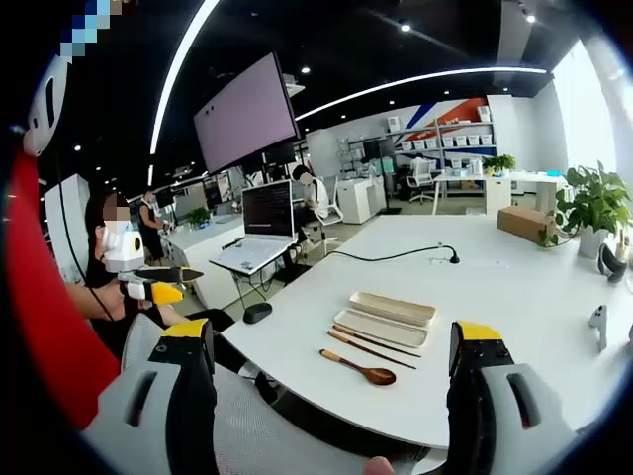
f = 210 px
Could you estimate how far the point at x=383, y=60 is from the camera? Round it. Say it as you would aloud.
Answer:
Two hundred ninety-eight centimetres.
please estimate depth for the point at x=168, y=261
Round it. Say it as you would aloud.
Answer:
Two hundred ninety-eight centimetres.
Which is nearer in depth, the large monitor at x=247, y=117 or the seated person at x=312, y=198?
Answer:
The large monitor.
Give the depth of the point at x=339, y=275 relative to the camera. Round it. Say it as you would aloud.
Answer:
Seventy-six centimetres.
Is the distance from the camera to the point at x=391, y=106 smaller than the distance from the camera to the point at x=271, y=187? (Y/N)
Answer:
N.
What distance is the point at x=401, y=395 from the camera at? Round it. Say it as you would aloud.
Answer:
Twenty-seven centimetres.
